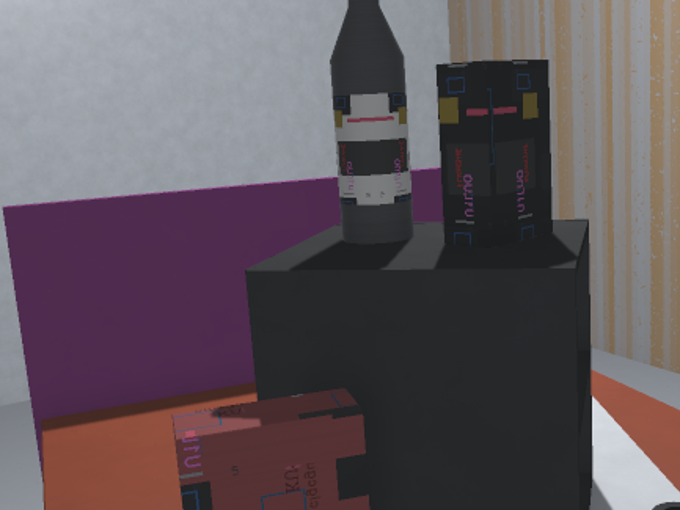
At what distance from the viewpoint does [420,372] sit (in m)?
0.781

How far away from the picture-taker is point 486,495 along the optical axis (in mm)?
784

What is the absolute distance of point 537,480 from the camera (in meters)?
0.766

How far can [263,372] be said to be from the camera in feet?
2.717

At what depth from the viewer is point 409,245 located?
2.914 feet

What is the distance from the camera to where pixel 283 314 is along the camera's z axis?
81.1 centimetres

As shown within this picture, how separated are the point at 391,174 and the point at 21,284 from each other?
709 millimetres

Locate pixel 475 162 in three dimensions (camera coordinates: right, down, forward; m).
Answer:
(0.128, -0.088, 0.838)

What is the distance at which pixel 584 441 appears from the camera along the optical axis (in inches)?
39.94

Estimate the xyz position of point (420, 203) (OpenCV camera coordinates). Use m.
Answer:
(0.140, -0.090, 1.548)

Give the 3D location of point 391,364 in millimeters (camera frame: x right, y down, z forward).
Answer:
(46, 97, 788)

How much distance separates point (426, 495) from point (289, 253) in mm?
269

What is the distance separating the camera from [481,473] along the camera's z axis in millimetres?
781

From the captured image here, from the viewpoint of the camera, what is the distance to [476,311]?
0.755m
